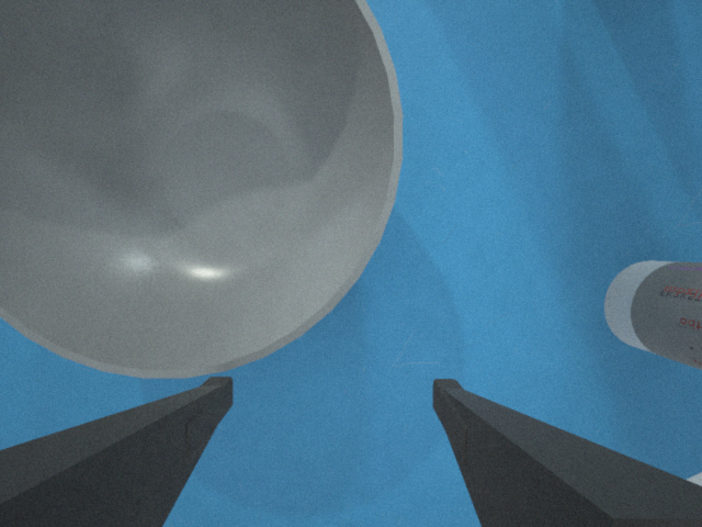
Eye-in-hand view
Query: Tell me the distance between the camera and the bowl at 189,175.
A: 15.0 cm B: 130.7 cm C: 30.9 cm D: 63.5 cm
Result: A
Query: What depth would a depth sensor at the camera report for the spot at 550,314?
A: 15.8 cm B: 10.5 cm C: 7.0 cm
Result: A
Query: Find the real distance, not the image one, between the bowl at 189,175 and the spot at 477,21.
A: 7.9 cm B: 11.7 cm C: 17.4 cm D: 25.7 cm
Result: C
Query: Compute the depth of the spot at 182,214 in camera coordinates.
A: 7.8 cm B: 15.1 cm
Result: B
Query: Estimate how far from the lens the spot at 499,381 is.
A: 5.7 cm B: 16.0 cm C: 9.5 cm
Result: B
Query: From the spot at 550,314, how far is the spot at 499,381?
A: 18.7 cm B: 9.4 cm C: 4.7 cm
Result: C
